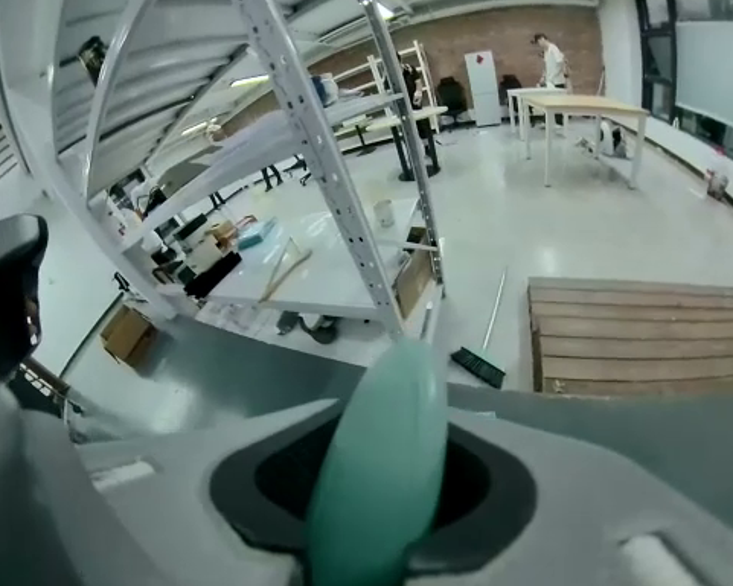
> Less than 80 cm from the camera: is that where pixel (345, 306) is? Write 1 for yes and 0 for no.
1
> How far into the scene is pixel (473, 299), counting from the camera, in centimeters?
121.7
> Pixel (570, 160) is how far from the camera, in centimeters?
192.5
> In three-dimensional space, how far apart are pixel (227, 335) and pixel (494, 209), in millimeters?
2170
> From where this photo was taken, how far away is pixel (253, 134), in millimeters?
439
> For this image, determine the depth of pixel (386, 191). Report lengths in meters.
2.695
